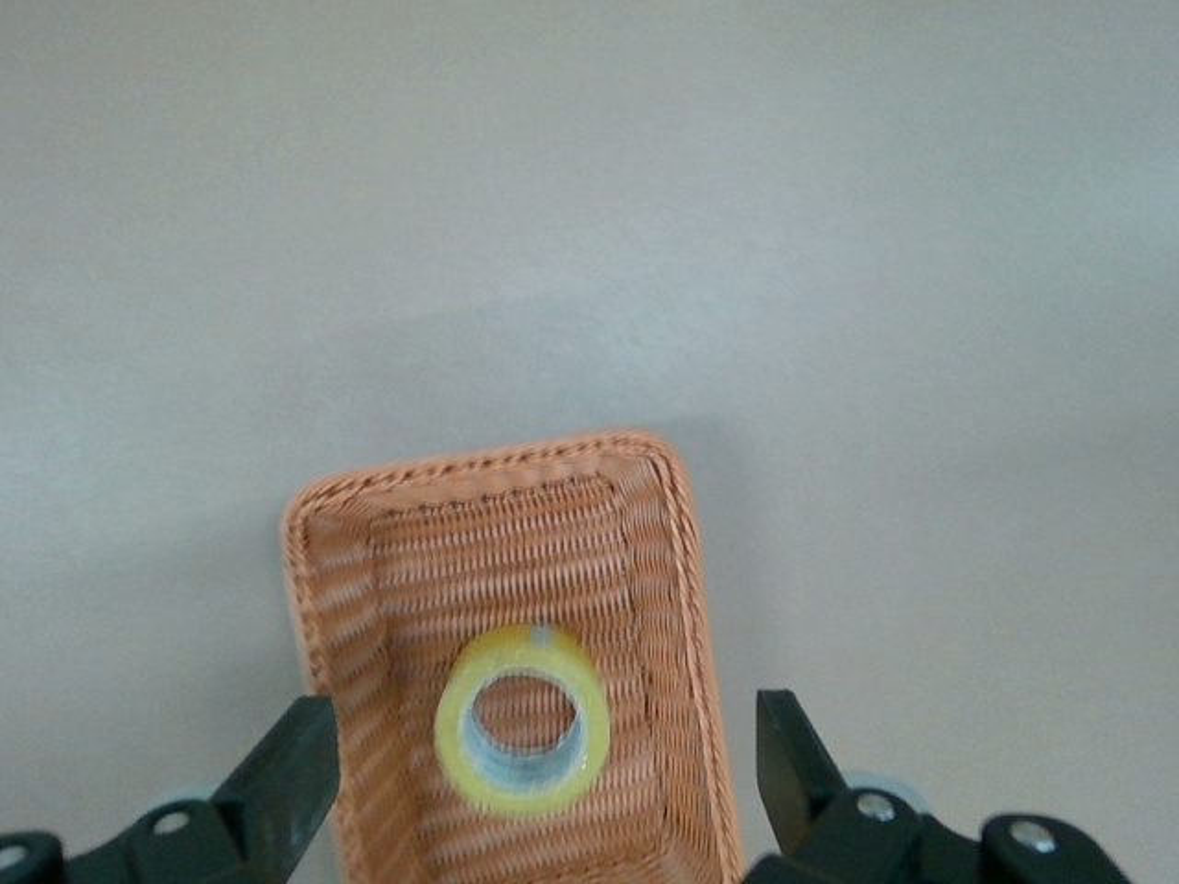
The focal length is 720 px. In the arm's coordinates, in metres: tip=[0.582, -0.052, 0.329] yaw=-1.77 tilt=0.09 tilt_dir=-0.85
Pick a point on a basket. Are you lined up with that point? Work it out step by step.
Basket: at (334, 581)
Going straight down, the gripper lands at: (548, 514)
Offset right in the image ≈ -0.133 m
Offset up in the image ≈ -0.036 m
Image right, in the arm's axes = (cos(yaw), sin(yaw)) = (cos(-1.77), sin(-1.77)) = (-0.198, -0.980)
Image up, in the arm's axes = (-sin(yaw), cos(yaw)) = (0.980, -0.198)
Move = offset right × image right + offset up × image up = -0.133 × (-0.198, -0.980) + (-0.036) × (0.980, -0.198) = (-0.009, 0.137) m
Goal = tip + move = (0.582, -0.052) + (-0.009, 0.137) = (0.573, 0.085) m
Distance to move = √((-0.009)² + 0.137²) = 0.137 m
Lined up (within 0.02 m)? 0.137 ≥ 0.02, so no
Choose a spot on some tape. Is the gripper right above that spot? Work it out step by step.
Tape: at (525, 715)
Going straight down, the gripper lands at: (548, 514)
Offset right in the image ≈ -0.017 m
Offset up in the image ≈ -0.138 m
Image right, in the arm's axes = (cos(yaw), sin(yaw)) = (cos(-1.77), sin(-1.77)) = (-0.198, -0.980)
Image up, in the arm's axes = (-sin(yaw), cos(yaw)) = (0.980, -0.198)
Move = offset right × image right + offset up × image up = -0.017 × (-0.198, -0.980) + (-0.138) × (0.980, -0.198) = (-0.132, 0.044) m
Goal = tip + move = (0.582, -0.052) + (-0.132, 0.044) = (0.450, -0.008) m
Distance to move = √((-0.132)² + 0.044²) = 0.139 m
Lined up (within 0.02 m)? 0.139 ≥ 0.02, so no
